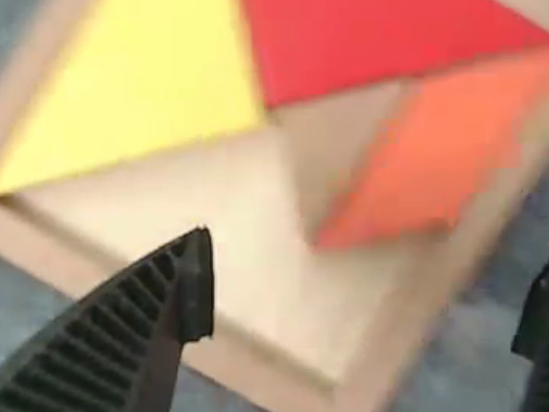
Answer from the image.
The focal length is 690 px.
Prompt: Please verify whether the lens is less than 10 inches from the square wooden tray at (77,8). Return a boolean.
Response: True

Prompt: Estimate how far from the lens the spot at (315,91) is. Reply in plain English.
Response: 6.3 inches from the camera.

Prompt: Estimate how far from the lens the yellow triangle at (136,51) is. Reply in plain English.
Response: I'd estimate 6.4 inches.

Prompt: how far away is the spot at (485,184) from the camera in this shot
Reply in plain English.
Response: Roughly 6.5 inches.

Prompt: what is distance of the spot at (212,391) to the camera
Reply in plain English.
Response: I'd say 7.1 inches.

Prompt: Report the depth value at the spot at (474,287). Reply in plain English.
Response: About 7.0 inches.

